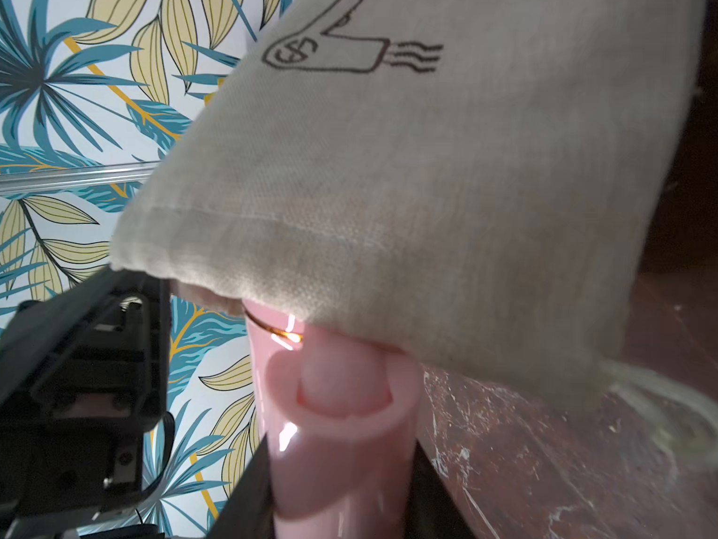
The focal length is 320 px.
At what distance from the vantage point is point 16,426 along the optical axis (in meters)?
0.114

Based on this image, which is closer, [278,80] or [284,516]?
[284,516]

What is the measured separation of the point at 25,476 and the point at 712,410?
0.776ft

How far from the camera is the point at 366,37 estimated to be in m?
0.108

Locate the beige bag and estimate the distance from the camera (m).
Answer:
(431, 181), 0.075 m

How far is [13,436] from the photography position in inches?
4.45

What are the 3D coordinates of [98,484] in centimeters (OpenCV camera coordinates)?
(-11.2, 8.6, 12.9)

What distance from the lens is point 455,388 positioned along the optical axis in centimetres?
25.5

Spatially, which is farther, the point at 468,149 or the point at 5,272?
the point at 5,272

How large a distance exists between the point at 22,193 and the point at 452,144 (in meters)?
1.101

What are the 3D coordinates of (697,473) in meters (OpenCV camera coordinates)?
(0.113, 0.063, 0.115)

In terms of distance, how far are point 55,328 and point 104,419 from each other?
4.6 centimetres

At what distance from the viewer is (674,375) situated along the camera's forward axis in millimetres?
117

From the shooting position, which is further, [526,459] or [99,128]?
[99,128]

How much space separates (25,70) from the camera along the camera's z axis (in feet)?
1.566

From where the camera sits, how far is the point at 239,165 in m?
0.087

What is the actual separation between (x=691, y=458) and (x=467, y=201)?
0.398 ft

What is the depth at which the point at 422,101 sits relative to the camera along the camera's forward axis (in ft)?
0.292
